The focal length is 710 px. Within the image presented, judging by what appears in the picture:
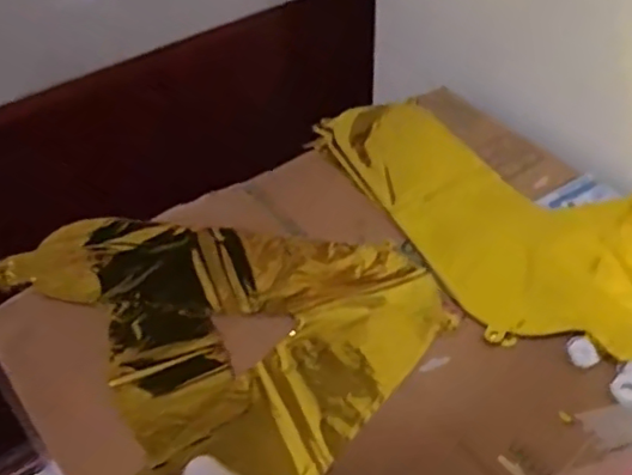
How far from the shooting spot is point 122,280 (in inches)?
26.05

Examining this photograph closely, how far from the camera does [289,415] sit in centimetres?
55.2

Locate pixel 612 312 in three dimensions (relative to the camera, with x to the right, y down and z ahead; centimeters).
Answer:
(25.3, 6.5, 60.8)

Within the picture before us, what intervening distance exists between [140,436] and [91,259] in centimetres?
21.5

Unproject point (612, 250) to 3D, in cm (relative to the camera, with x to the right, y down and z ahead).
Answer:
(27.7, 1.3, 66.8)

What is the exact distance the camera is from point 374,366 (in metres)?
0.58

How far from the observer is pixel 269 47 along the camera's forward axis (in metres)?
1.13

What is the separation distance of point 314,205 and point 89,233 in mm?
233

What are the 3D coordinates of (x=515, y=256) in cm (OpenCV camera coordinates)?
(18.3, 1.8, 65.5)

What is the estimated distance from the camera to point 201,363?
590mm

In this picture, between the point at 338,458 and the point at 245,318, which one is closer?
the point at 338,458

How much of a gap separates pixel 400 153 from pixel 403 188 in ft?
0.18

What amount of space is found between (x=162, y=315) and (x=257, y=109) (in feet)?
2.02

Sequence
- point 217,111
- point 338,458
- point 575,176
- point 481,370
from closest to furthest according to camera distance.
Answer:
point 338,458 → point 481,370 → point 575,176 → point 217,111

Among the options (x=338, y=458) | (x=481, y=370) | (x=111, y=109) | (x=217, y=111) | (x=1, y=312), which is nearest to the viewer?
(x=338, y=458)

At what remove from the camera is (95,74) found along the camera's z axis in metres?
0.99

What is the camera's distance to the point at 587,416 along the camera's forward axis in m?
0.55

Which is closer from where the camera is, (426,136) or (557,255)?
(557,255)

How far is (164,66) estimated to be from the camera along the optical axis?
106.1 centimetres

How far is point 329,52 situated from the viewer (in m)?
1.13

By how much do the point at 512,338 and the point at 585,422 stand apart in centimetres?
8.9

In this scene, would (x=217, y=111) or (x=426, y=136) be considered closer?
(x=426, y=136)

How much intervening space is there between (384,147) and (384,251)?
0.541ft
